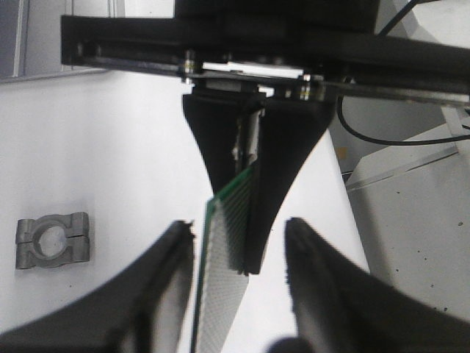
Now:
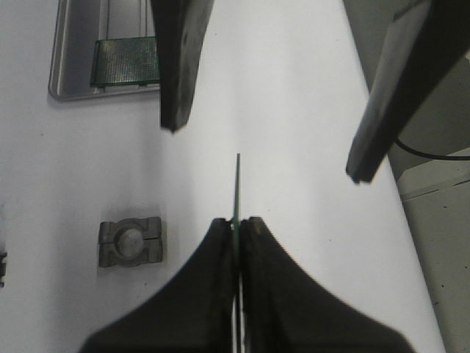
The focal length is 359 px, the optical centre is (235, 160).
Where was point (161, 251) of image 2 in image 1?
[87, 250]
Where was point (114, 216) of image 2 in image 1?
[35, 213]
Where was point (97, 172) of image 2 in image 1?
[15, 164]
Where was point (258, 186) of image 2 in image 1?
[197, 174]
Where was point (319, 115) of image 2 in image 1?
hidden
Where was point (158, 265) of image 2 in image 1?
[85, 264]
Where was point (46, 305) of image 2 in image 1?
out of view
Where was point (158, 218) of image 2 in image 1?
[85, 213]
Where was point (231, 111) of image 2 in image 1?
[168, 95]
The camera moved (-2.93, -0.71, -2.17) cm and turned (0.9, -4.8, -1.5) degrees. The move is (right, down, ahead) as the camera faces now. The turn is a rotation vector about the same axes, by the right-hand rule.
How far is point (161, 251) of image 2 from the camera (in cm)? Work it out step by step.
Match in image 1: (87, 250)
Lens distortion: small
With the camera's turn undone = (87, 250) rotated by (-0.9, 4.8, 1.5) degrees = (118, 250)
Parallax in x = 118 - 161 = -43 px
Pixels from centre = 118 - 235 = -117 px
Depth = (focal length × move right - pixels from centre × move ahead) / parallax = (359 × (-2.93) - (-117) × (-2.17)) / (-43) = (-1051.87 - 253.89) / (-43) = -1305.76 / (-43) = 30.4 cm
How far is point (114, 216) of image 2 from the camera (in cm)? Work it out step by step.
Match in image 1: (35, 213)
Lens distortion: small
With the camera's turn undone = (35, 213) rotated by (-0.9, 4.8, 1.5) degrees = (71, 212)
Parallax in x = 71 - 114 = -43 px
Pixels from centre = 71 - 235 = -164 px
Depth = (focal length × move right - pixels from centre × move ahead) / parallax = (359 × (-2.93) - (-164) × (-2.17)) / (-43) = (-1051.87 - 355.88) / (-43) = -1407.75 / (-43) = 32.7 cm
